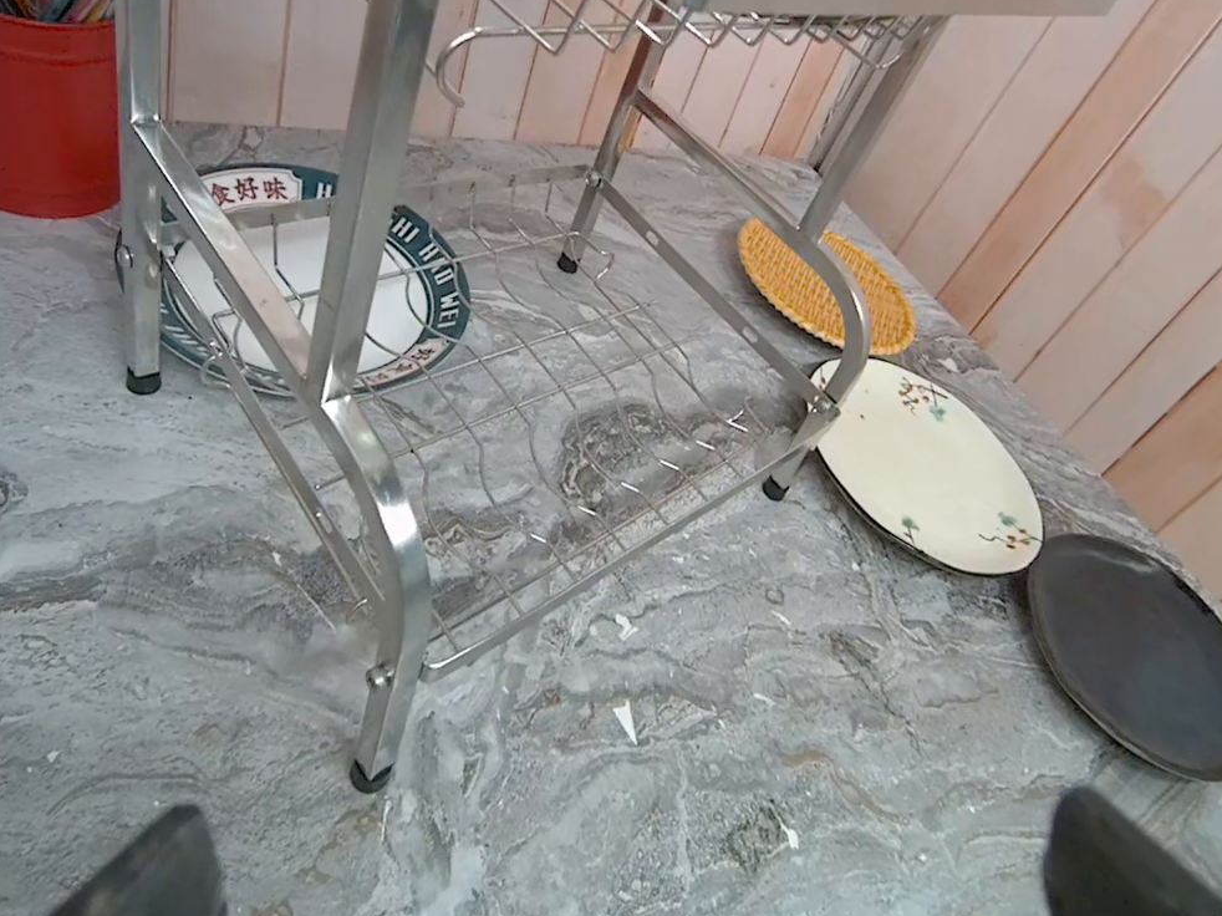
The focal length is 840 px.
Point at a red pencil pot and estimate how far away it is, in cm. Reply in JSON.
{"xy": [20, 75], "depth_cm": 43.2}
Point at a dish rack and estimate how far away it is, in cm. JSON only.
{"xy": [484, 484], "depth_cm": 47.8}
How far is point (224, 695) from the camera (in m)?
0.351
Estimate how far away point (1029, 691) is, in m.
0.529
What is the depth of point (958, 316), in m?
0.923
